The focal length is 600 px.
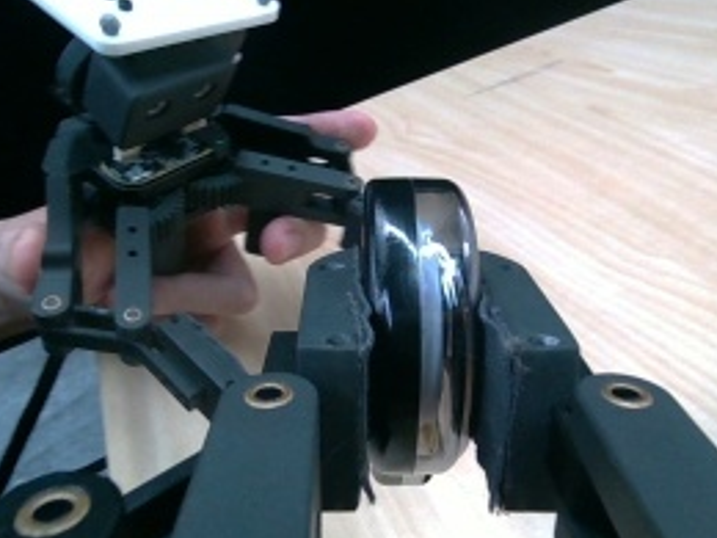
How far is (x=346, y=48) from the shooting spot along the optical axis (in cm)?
96.7

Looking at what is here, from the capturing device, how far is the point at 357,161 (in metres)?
0.425

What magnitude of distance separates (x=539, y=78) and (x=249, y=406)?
1.517ft

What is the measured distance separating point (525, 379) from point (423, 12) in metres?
1.056

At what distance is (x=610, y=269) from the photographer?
0.903 ft

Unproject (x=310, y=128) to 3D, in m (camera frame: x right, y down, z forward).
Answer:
(-0.020, -0.059, 0.252)

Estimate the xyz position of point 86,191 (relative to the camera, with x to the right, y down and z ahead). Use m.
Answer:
(-0.094, -0.027, 0.206)

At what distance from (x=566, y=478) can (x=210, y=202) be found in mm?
180

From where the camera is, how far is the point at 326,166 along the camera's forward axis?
9.42 inches

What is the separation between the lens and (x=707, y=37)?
463 millimetres

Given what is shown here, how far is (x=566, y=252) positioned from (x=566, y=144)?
11.4 cm

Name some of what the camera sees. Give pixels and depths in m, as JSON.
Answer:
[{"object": "glossy black round disc", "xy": [417, 277], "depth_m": 0.088}]

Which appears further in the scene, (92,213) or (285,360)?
(92,213)

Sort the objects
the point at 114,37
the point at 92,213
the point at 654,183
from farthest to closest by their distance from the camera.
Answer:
the point at 654,183 > the point at 92,213 > the point at 114,37

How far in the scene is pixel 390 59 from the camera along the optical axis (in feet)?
3.355

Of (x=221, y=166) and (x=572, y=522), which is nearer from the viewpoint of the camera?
(x=572, y=522)

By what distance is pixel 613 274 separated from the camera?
0.893 ft

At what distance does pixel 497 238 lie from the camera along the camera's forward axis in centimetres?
31.5
